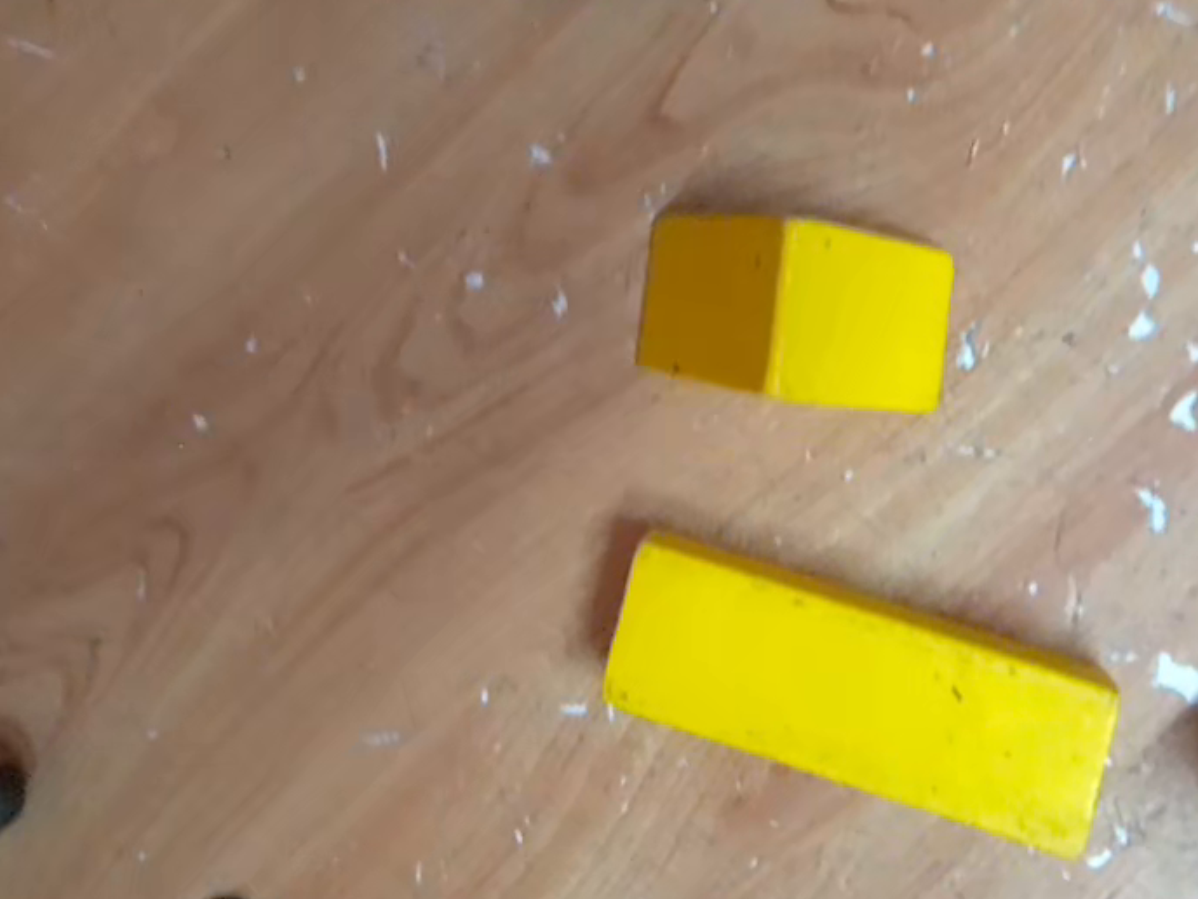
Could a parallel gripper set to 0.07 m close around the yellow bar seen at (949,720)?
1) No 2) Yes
2
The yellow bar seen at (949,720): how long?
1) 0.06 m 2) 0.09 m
2
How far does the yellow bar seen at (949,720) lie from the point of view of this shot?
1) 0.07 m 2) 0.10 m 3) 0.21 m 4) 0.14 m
3
